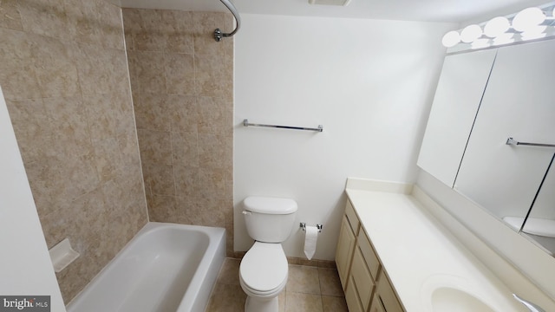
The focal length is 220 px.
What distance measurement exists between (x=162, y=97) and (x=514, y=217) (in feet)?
7.35

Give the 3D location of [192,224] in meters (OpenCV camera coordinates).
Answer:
(-0.79, 0.63, 2.01)

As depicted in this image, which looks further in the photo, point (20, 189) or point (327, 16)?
point (327, 16)

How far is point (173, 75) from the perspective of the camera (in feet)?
5.33

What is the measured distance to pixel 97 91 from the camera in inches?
54.9

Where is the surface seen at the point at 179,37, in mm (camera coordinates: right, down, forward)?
(-699, -849, 1552)

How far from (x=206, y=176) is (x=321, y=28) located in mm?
1447

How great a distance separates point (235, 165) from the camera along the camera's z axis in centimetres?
183

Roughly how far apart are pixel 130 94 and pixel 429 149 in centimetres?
231

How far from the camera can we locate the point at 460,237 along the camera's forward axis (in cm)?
131

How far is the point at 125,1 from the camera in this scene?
142cm

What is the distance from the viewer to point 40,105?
3.53ft

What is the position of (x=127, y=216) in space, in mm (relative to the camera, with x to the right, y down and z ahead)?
(-1207, 483, 1736)

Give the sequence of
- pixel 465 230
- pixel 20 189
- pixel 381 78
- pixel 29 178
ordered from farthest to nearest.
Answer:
1. pixel 381 78
2. pixel 465 230
3. pixel 29 178
4. pixel 20 189

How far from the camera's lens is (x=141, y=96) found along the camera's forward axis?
1.68m

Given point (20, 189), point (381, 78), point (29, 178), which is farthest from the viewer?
point (381, 78)

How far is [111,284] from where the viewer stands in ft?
5.10

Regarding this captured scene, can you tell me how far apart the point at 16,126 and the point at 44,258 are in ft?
2.85

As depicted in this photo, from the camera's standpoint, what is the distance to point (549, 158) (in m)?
0.89

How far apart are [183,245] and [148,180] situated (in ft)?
2.21

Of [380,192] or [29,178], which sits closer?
[29,178]

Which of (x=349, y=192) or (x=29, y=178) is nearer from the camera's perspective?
(x=29, y=178)

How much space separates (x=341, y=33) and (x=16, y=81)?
179 cm
